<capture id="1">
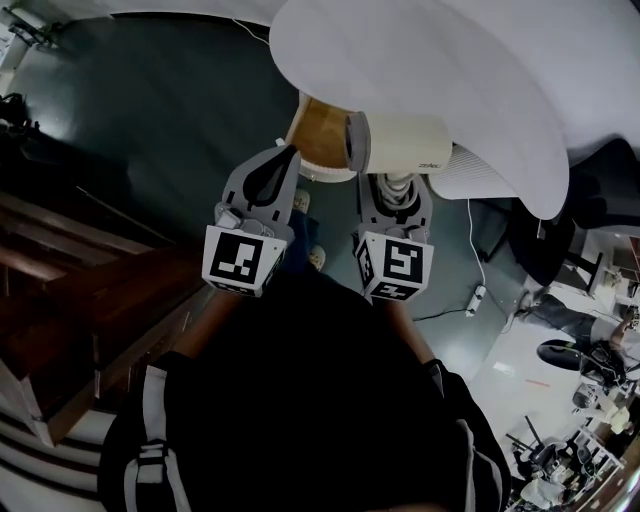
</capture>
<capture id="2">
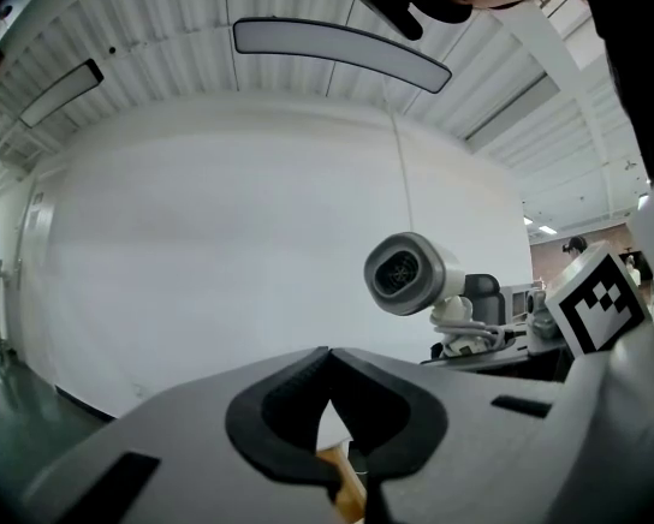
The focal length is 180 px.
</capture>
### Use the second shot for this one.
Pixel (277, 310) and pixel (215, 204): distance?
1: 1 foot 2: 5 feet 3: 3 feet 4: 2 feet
3

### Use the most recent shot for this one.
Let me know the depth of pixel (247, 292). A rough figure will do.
3 feet

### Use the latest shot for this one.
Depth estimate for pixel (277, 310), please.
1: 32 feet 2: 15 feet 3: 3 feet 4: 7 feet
3

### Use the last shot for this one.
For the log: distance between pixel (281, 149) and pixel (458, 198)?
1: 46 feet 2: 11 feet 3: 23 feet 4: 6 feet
4

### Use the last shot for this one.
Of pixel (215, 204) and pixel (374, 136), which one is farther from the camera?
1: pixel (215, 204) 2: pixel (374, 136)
2

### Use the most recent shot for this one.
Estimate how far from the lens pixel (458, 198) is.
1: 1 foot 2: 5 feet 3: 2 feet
2

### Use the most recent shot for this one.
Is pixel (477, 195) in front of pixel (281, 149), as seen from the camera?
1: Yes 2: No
2

